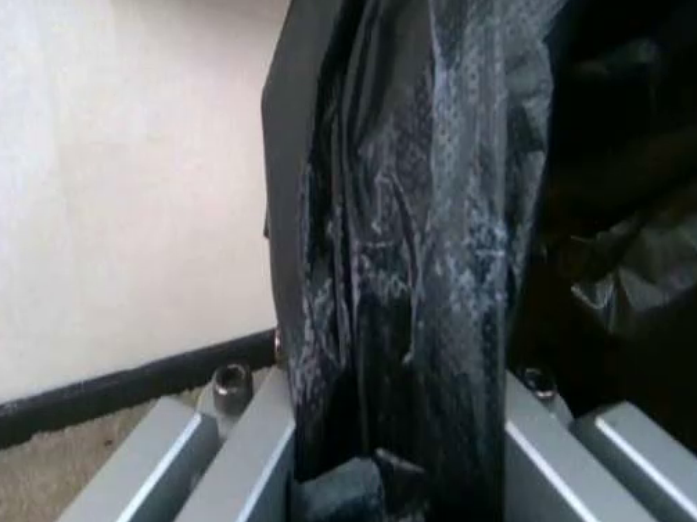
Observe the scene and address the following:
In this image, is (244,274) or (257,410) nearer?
(257,410)

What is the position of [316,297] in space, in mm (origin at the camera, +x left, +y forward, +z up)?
(6, 78, -5)

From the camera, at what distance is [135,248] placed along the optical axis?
0.439 metres

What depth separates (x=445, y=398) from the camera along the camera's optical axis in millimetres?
72

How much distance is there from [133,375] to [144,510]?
521 mm

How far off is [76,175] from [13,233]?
0.229ft

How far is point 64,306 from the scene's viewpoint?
43.6 cm

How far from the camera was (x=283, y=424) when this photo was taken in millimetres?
78

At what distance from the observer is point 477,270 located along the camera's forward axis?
0.068 meters

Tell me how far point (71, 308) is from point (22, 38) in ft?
0.706

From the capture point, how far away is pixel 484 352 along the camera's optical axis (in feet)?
0.229

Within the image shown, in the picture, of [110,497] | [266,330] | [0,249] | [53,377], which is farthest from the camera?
[266,330]

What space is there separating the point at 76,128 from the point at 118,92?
0.042 m

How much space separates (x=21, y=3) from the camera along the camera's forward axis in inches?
11.45

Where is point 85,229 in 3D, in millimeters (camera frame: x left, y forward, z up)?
(248, 403, 22)

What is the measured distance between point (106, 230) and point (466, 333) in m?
0.428

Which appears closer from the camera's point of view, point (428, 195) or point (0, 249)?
point (428, 195)

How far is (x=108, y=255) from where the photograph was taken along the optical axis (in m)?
0.429

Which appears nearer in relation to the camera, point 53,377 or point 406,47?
point 406,47

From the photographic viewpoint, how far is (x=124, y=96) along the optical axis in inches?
14.09

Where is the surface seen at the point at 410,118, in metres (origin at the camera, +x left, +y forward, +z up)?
(-0.009, 0.068, 0.016)

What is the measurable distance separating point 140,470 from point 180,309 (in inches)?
18.59

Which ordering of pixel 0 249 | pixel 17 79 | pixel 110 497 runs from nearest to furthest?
pixel 110 497, pixel 17 79, pixel 0 249
